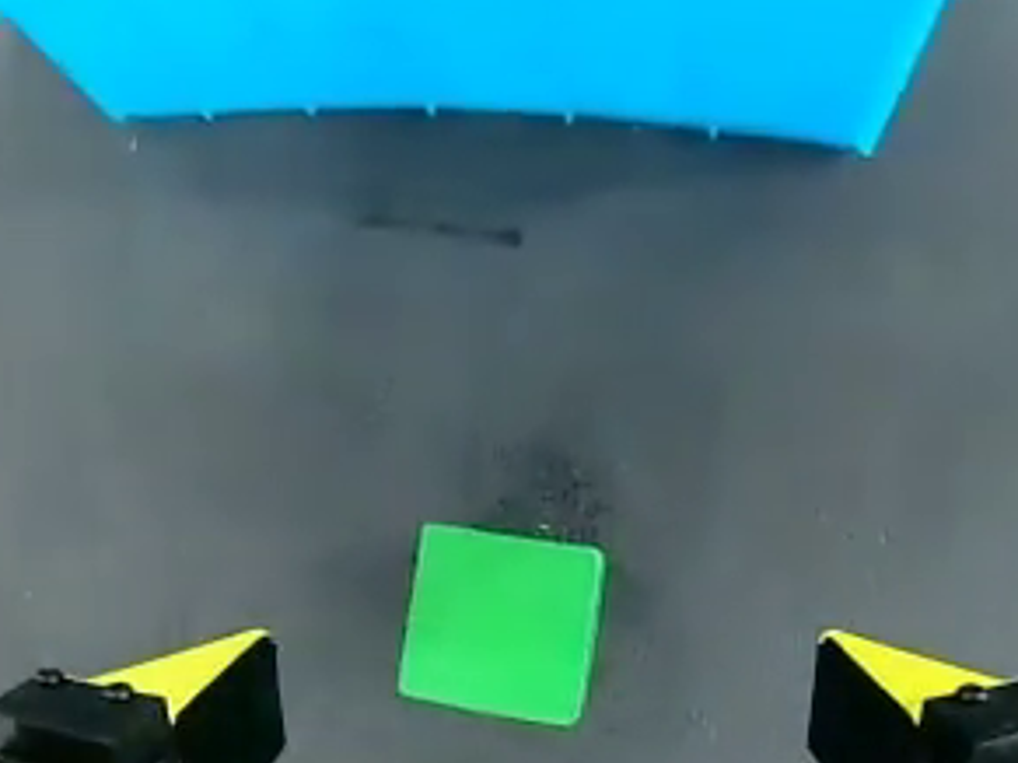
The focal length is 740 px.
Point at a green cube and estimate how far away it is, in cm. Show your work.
Pixel: (498, 638)
Opposite edges: (412, 611), (592, 639)
Size in the image = √((592 - 412)² + (639 - 611)²) = 182 px
Actual size ≈ 2.8 cm
Distance = focal length × actual size / size in the image = 740 × 2.8 / 182 = 11.4 cm
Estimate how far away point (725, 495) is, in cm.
13.9
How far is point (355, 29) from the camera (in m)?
0.141
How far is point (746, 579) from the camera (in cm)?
13.4
